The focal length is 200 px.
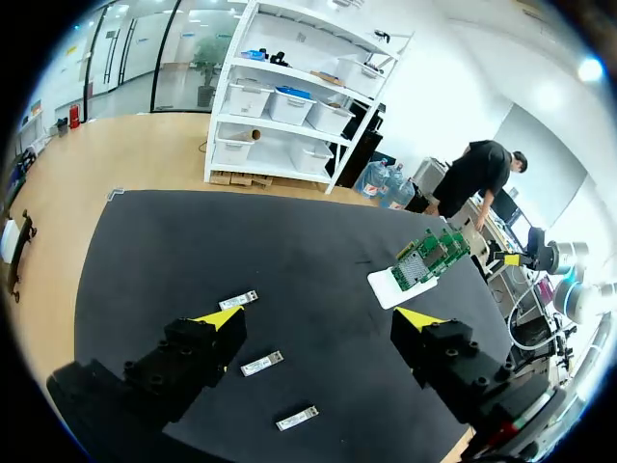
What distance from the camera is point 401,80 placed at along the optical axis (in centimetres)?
160.8

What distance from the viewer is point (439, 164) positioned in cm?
241.0

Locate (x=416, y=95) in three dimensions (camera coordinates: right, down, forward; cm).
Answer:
(117.0, -165.4, 176.8)

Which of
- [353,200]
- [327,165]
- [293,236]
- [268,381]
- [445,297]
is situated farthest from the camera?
[353,200]

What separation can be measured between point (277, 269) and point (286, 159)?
161.5 cm

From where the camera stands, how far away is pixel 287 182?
1.822 meters

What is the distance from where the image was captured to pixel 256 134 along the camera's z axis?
1290mm

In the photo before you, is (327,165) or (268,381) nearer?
(268,381)

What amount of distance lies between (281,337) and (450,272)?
56.6 cm

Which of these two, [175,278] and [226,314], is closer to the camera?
[226,314]

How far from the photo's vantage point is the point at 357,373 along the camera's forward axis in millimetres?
252

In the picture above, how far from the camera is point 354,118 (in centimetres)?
166.6

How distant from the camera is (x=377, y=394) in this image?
0.235m

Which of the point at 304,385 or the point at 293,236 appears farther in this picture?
the point at 293,236

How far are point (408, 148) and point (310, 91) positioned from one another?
153.6 cm

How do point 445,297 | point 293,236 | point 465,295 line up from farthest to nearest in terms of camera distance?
1. point 465,295
2. point 445,297
3. point 293,236

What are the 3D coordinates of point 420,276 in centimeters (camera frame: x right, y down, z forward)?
(18.4, 7.3, 32.6)

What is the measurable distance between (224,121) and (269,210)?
1149 mm

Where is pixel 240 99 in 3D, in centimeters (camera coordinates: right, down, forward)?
(-51.0, -89.5, 104.6)

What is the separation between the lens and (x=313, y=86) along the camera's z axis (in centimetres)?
148.1

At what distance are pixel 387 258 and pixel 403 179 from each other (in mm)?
1958

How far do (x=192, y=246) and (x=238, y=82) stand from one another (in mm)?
1308

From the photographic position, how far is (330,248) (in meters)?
0.410
